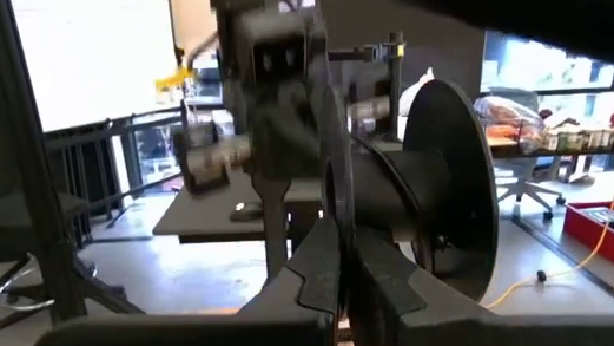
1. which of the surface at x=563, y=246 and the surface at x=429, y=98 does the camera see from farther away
The surface at x=563, y=246.
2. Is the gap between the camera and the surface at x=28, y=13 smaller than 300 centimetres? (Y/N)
Y.
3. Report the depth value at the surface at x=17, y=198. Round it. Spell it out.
One hundred eighty-three centimetres.
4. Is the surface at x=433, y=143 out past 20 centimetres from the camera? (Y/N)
N.
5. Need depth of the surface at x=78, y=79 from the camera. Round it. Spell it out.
Two hundred forty-four centimetres.
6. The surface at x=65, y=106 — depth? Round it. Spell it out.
Two hundred forty centimetres.
